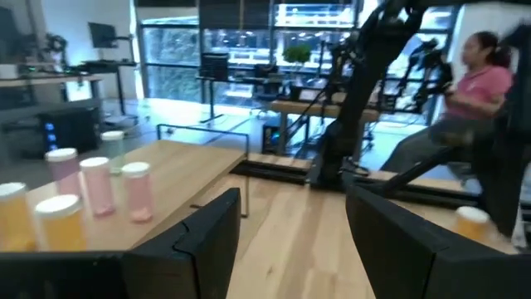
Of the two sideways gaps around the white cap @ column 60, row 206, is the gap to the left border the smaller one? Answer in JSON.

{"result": "yes"}

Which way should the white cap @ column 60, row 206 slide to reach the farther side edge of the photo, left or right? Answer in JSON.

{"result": "right"}

